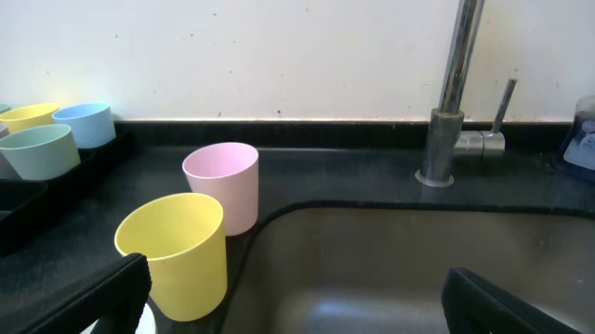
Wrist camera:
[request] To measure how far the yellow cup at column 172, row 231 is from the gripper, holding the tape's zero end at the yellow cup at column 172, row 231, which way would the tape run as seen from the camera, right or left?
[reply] Right.
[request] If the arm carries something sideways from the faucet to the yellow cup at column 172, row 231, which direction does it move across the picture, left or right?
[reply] Left.
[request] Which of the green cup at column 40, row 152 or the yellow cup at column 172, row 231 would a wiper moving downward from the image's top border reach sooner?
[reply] The green cup.
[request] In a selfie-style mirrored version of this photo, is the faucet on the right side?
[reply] No.
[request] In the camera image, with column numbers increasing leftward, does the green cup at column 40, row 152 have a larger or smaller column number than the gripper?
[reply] Larger.
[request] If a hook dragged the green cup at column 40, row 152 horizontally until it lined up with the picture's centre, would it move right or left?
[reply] Right.
